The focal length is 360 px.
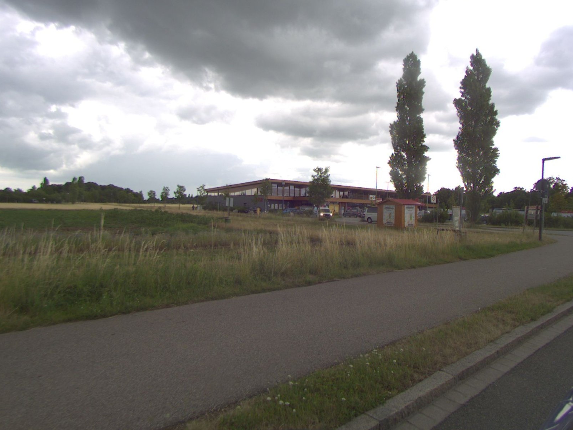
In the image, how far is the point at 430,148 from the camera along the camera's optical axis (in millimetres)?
36648

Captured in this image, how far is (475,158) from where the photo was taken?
98.6 ft

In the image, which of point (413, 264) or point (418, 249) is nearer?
point (413, 264)

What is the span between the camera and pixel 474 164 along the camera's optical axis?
97.7 feet

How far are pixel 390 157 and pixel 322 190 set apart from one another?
1149 centimetres

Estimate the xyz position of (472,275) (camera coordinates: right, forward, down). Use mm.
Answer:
(4255, 7984, 1333)

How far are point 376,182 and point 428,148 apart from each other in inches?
683

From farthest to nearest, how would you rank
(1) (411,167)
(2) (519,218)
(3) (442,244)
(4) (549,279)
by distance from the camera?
(2) (519,218) → (1) (411,167) → (3) (442,244) → (4) (549,279)

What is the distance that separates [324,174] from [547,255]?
36.8m

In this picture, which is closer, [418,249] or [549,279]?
[549,279]

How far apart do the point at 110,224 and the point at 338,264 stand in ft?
86.7

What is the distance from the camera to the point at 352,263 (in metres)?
9.05

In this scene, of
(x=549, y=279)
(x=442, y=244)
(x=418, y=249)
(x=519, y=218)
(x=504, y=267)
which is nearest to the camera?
(x=549, y=279)

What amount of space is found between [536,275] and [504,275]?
0.74 meters

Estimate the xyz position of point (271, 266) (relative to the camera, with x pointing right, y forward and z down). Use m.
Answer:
(-0.32, 7.88, 1.09)

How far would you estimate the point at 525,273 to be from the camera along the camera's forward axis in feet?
27.0

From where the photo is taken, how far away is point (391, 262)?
941 centimetres

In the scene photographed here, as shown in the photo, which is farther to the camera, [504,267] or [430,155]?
[430,155]

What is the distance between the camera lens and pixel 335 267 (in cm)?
814

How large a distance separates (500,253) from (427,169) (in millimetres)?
25614

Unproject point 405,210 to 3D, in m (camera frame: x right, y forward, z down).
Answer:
(9.64, 28.35, -0.31)

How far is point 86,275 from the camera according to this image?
5.69 metres

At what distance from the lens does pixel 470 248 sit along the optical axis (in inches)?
492
